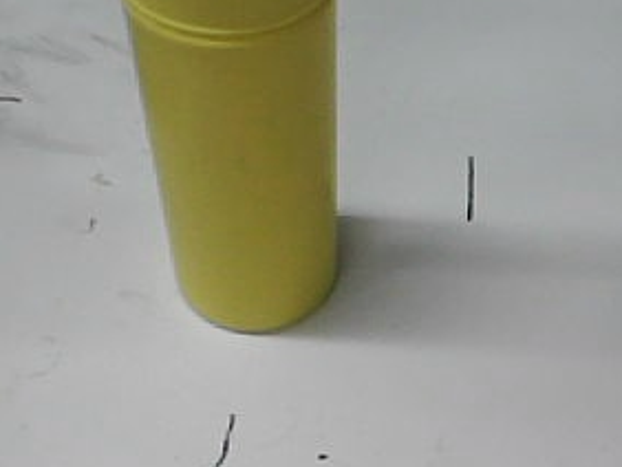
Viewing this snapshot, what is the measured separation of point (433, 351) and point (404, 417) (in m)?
0.032

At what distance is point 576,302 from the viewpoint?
42.3 cm

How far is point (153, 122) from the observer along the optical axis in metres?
0.345

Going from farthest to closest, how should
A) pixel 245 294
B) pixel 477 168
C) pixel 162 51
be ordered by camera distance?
pixel 477 168 > pixel 245 294 > pixel 162 51

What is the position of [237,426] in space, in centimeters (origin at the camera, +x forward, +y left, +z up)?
(39.0, 2.6, -6.9)

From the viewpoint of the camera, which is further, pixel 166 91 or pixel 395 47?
pixel 395 47

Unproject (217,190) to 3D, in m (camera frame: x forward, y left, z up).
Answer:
(0.353, 0.030, 0.014)

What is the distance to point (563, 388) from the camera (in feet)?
1.303

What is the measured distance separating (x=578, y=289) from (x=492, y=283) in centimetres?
3.5

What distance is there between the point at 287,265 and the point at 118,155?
124 mm

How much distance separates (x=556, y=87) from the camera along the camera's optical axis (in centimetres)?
50.6

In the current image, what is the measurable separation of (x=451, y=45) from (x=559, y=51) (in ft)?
0.171

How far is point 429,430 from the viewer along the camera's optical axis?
1.267 feet

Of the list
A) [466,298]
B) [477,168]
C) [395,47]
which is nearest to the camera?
[466,298]

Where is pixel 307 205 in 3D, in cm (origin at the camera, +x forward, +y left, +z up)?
(37.2, 0.1, 0.9)

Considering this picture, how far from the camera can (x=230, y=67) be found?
31.2cm

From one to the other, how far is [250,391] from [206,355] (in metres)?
0.023

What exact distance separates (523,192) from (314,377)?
0.427 feet

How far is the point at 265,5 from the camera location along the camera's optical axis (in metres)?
0.301

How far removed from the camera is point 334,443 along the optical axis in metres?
0.384

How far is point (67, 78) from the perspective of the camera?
0.509m

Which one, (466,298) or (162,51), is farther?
(466,298)

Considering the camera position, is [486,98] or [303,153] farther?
[486,98]
